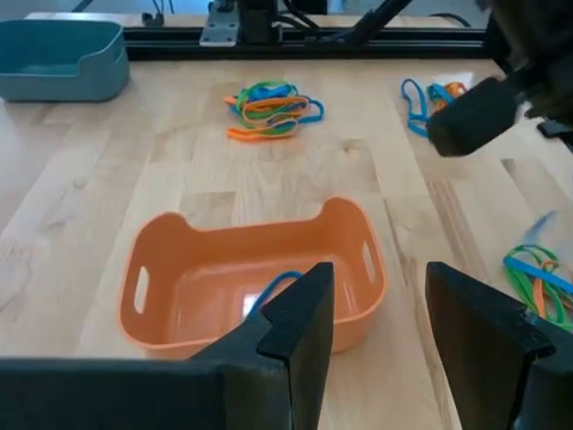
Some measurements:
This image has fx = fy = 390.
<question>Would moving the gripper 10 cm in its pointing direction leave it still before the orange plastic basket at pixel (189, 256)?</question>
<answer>yes</answer>
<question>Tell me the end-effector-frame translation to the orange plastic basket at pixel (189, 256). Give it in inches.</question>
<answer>It's 5.0 in to the left, 2.7 in down and 6.4 in forward in the gripper's frame.</answer>
